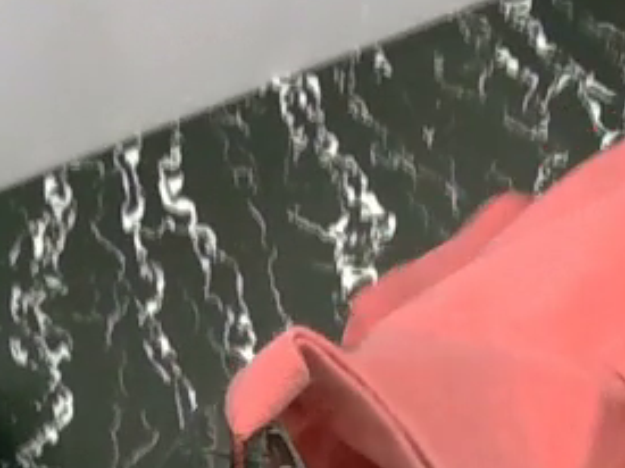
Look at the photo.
The camera is separated from the surface at (387, 205) by 28.4 inches.
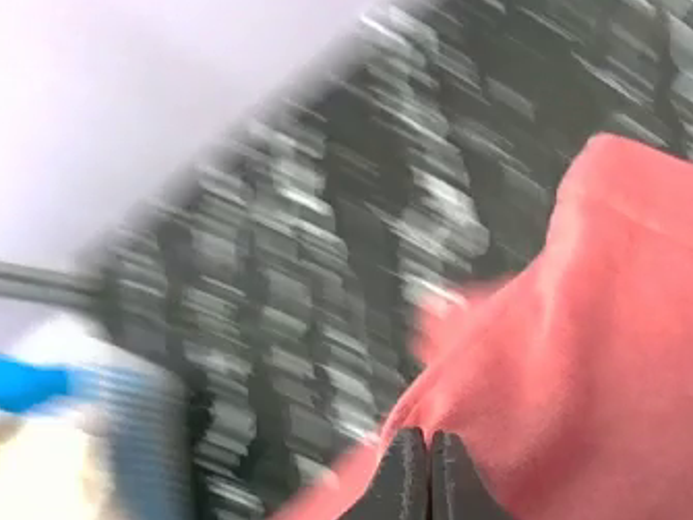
The camera is separated from the surface at (427, 502) by 4.3 inches.
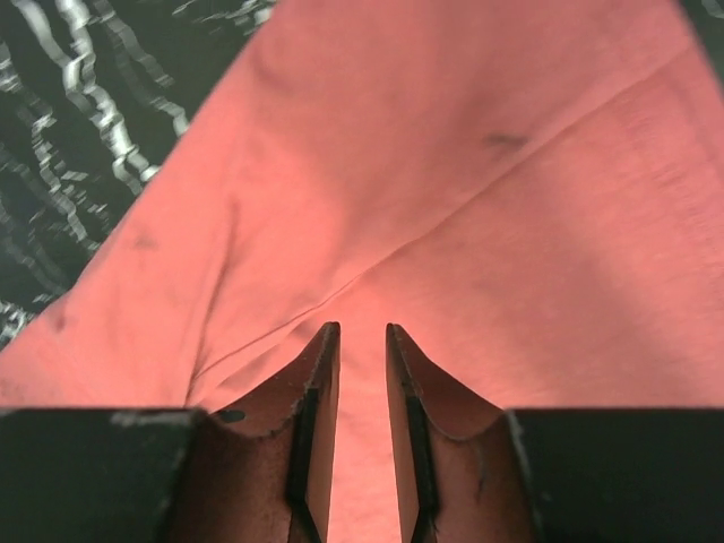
The camera is separated from the surface at (437, 139) by 8.1 inches.
